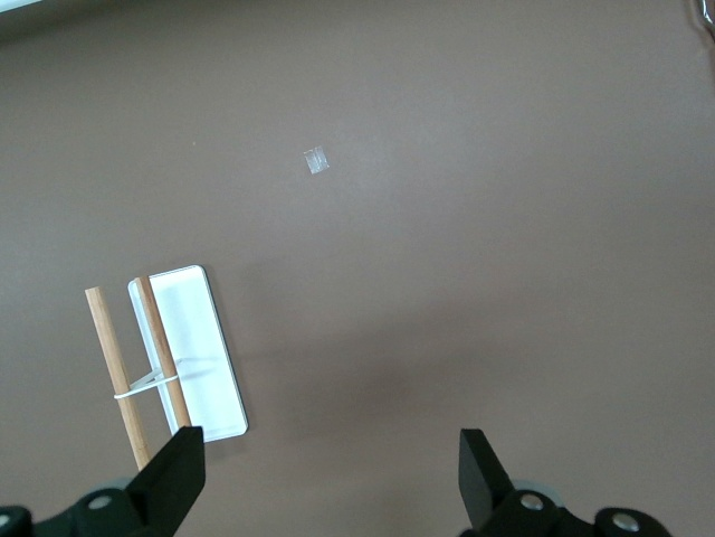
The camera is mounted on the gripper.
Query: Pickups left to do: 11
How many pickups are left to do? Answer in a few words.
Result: 11 pickups
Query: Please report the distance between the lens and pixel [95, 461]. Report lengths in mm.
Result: 614
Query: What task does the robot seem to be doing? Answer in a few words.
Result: Possibly handling the wooden sticks
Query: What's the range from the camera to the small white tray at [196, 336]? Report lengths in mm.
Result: 585
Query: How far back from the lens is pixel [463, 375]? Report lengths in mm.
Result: 574
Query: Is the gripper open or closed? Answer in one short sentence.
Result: The gripper is open.
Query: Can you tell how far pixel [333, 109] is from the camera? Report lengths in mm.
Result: 547
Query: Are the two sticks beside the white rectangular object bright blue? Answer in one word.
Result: No
